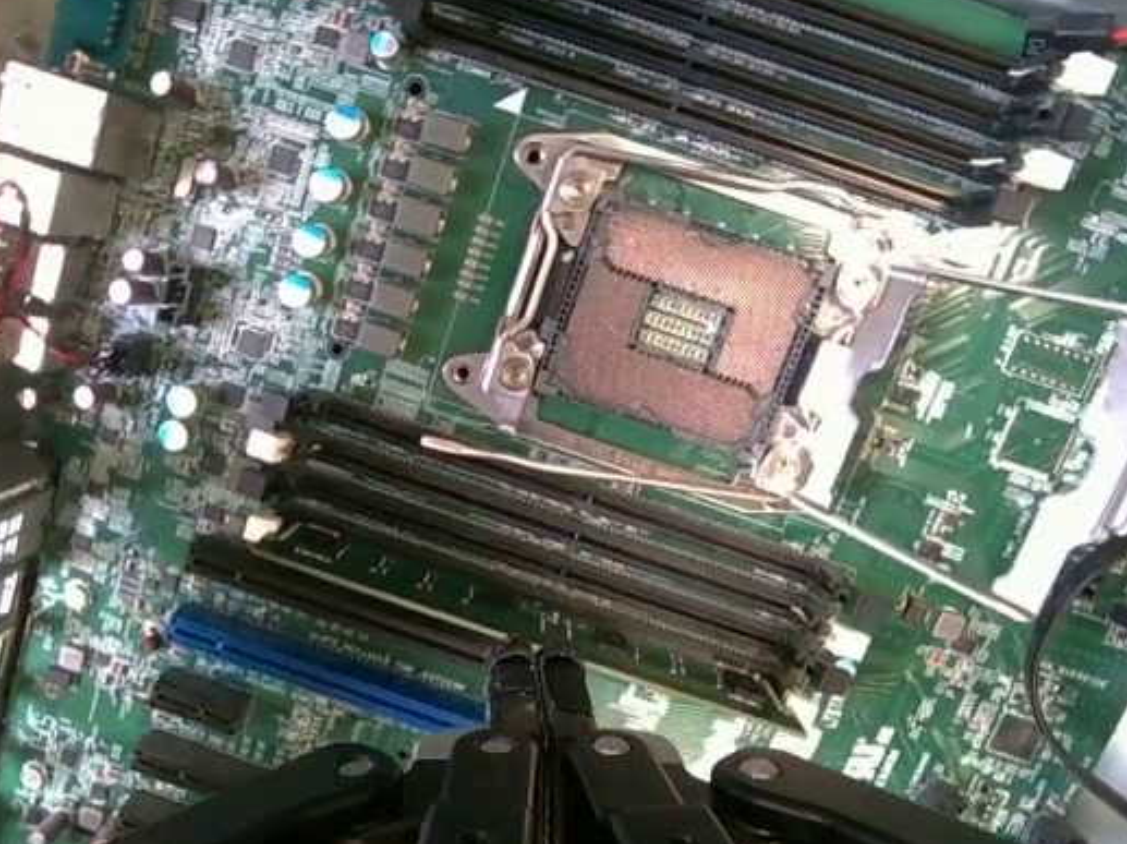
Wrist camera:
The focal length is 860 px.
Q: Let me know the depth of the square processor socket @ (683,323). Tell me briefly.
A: About 21.0 cm from the camera.
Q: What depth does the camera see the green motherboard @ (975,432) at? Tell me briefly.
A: I'd estimate 21.0 cm.
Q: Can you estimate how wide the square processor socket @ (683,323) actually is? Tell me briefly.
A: Around 5.8 cm, I'd say.
